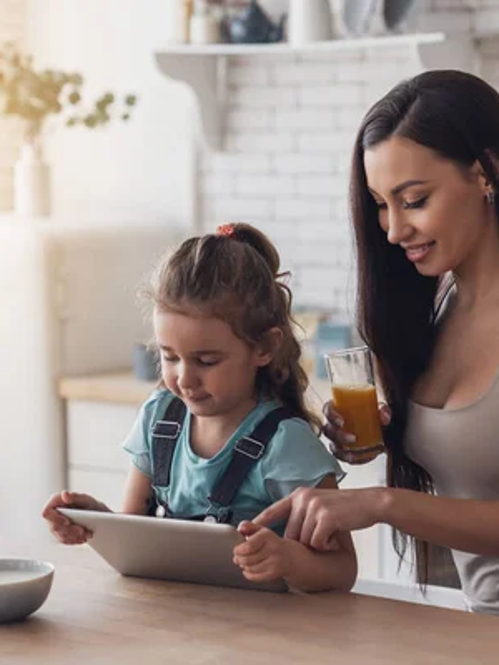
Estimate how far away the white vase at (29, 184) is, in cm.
467.2
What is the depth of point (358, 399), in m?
2.38
